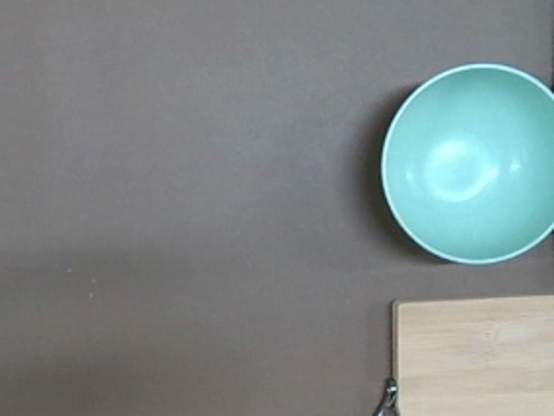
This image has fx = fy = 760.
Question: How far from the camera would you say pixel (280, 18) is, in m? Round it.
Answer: 0.56 metres

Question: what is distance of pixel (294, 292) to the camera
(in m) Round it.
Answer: 0.56 metres

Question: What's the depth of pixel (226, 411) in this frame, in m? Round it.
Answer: 0.56 metres

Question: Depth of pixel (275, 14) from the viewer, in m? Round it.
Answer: 0.55 metres

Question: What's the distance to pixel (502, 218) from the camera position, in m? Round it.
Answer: 0.55 metres

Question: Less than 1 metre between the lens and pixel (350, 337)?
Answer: yes

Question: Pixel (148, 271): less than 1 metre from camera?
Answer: yes

